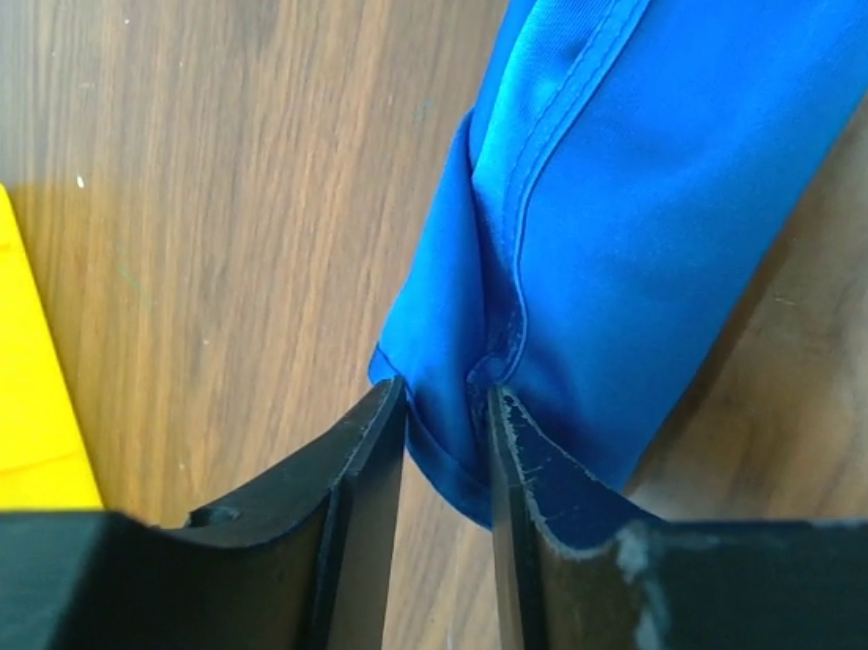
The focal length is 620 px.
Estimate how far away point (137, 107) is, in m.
0.27
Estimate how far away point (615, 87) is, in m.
0.13
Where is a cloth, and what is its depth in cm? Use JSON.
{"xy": [684, 62], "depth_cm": 12.3}
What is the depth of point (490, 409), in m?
0.12
